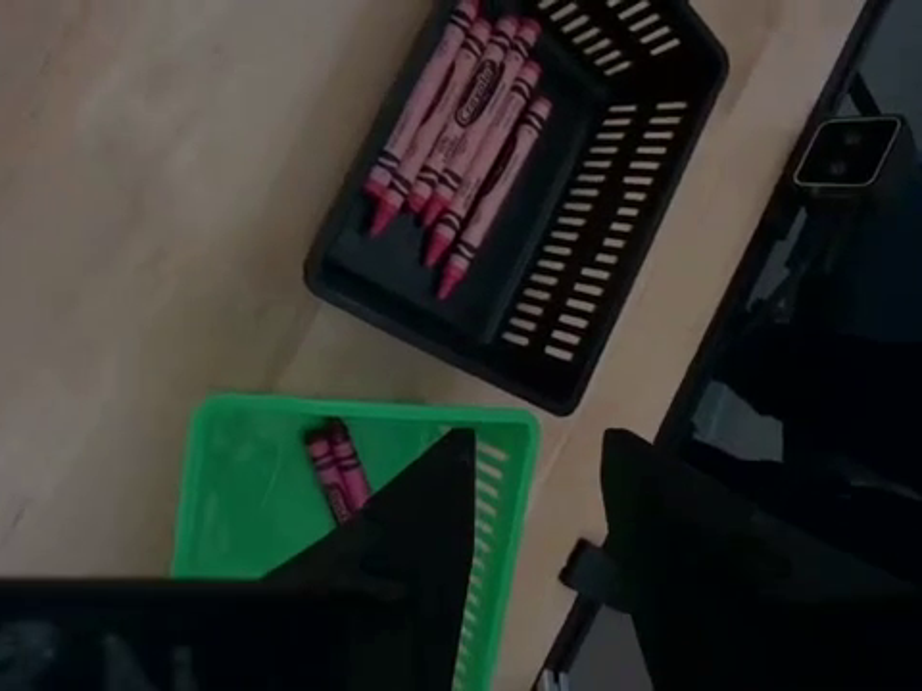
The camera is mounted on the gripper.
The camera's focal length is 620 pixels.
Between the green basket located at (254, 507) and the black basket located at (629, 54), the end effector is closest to the green basket.
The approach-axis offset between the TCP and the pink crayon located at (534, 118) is one hundred seventy-one millimetres.
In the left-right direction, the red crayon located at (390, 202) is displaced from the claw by forty-five millimetres to the left.
